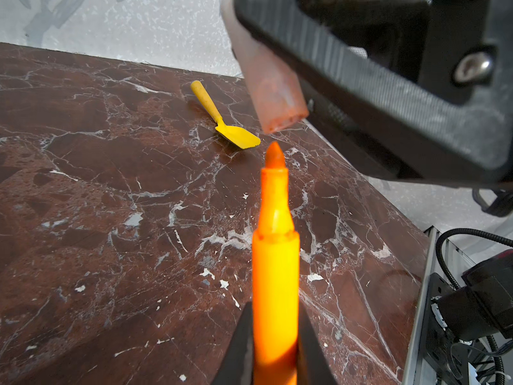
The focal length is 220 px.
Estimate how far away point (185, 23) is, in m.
0.531
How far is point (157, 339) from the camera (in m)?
0.189
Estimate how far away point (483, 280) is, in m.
0.297
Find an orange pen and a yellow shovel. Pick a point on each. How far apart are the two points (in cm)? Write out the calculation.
Orange pen: at (275, 243), depth ≈ 6.1 cm
Yellow shovel: at (241, 142), depth ≈ 42.4 cm
Offset in the image plane ≈ 12.4 cm
Depth offset = 42.4 − 6.1 = 36.3 cm
Straight-line distance = √(offset in the image plane² + depth offset²) = √(12.4² + 36.3²) = 38.4 cm
